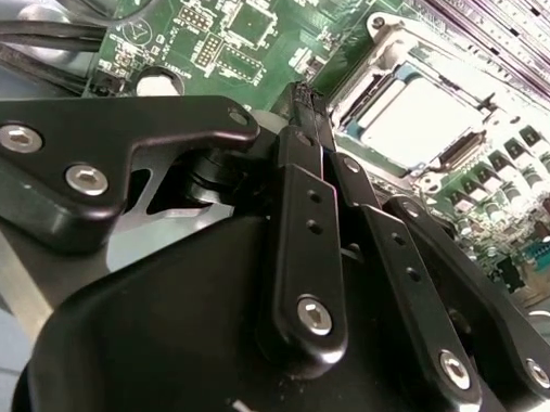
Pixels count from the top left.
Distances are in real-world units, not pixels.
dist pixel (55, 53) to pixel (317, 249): 18.6 cm
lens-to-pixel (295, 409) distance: 6.4 cm
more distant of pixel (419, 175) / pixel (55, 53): Pixel (419, 175)
